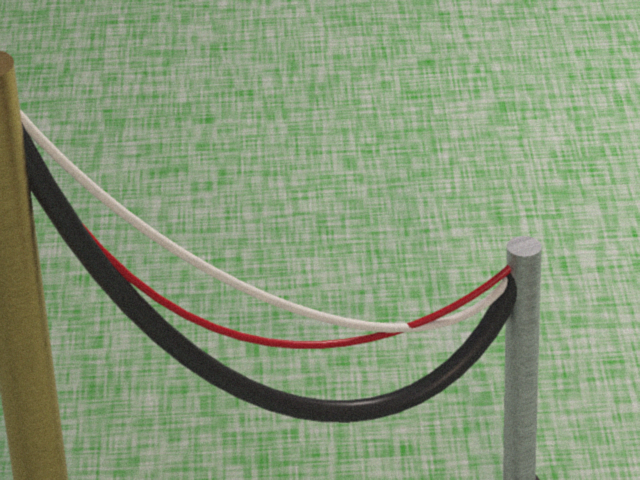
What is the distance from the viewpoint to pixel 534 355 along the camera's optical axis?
1.28 m

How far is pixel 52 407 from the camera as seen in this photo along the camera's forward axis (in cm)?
114.8

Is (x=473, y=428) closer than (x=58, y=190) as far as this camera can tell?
No

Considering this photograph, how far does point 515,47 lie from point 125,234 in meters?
0.38

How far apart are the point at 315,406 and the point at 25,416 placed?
17.3 centimetres

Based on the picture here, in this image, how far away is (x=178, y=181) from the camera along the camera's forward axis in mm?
1688

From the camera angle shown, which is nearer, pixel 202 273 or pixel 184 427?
pixel 184 427

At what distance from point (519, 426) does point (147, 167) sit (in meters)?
0.49

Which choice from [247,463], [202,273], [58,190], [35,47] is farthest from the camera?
[35,47]

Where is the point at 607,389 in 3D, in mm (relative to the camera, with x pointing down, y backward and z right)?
(97, -1474, 186)

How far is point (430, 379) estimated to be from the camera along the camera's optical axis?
1.27m

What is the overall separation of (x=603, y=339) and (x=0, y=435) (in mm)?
402

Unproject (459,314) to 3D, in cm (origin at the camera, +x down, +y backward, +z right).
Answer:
(4.1, -125.2, 7.7)

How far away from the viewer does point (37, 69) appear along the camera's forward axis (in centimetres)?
182.6

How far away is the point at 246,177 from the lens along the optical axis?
1.69 meters

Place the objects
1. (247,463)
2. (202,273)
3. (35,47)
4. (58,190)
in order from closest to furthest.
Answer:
(58,190)
(247,463)
(202,273)
(35,47)

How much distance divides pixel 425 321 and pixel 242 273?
367 millimetres

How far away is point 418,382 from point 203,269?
17.2 cm

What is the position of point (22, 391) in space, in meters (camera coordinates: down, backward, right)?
(0.075, -1.133, -0.148)

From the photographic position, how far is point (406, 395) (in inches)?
49.74

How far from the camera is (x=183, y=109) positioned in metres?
1.77

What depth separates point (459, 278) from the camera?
1.58m
